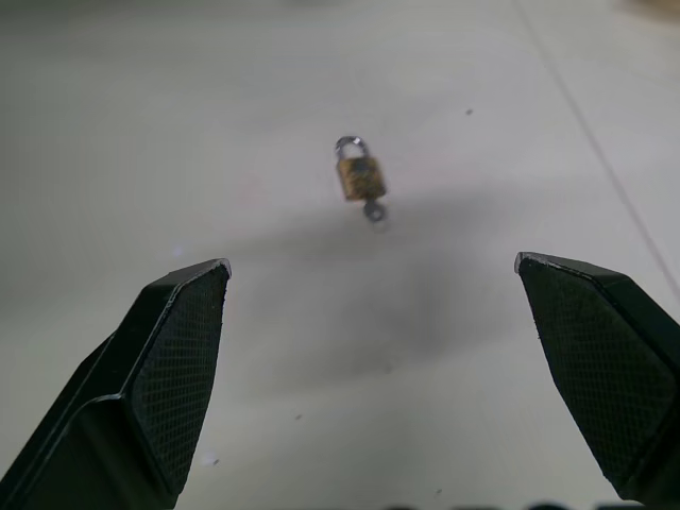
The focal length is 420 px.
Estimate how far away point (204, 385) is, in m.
0.082
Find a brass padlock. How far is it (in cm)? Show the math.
Pixel: (359, 172)
Opposite edges: (342, 184), (381, 173)
Size in pixels = sqrt((381 - 342)^2 + (184 - 173)^2) = 41 px
Real size: about 2.5 cm
Distance from the camera = focal length * real size / size in pixels = 420 * 2.5 / 41 = 25.6 cm
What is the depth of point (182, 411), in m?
0.071
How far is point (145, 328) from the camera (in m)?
0.065
